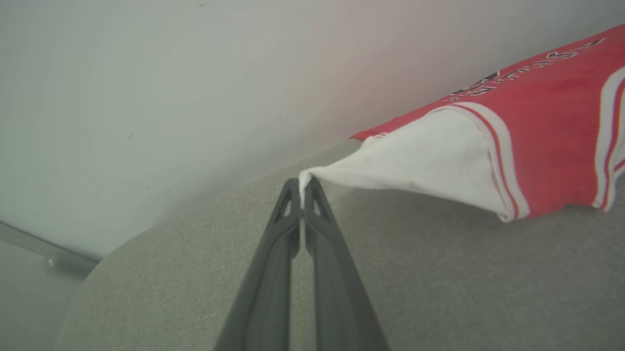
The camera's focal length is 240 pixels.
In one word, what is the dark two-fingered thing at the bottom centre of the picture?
Gripper

camera to the spot at pixel (444, 235) distance pls
In centimeters, please.
17.6

Tell me the distance between the camera and the plain pale wall at (196, 73). In centimeters, please.
34.8

distance the spot at pixel (532, 282) and the plain pale wall at (196, 73)
In centimeters, please.
42.6

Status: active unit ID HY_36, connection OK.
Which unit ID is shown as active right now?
The active unit ID is HY_36.

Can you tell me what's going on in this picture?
A gripper with two dark fingers is pinching the white end of a red and white piece of fabric above a grey surface, with a pale wall behind.

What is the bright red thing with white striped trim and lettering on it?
A piece of clothing or fabric

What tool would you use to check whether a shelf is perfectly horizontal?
A spirit level

